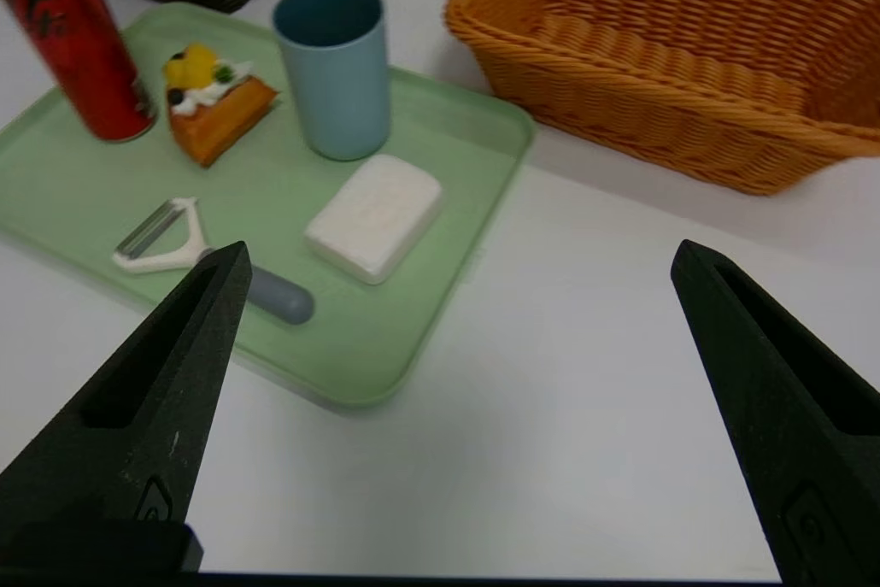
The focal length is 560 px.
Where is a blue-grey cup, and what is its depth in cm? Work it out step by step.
Pixel: (329, 15)
Edges: (287, 75), (387, 65)
Apparent span = sqrt((387 - 287)^2 + (75 - 65)^2) = 100 px
True span: about 6.4 cm
Depth = focal length * true span / apparent span = 560 * 6.4 / 100 = 35.8 cm
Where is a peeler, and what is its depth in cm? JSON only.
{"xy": [280, 297], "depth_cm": 33.3}
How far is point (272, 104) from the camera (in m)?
0.449
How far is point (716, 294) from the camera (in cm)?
10.1
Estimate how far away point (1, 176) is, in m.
0.417
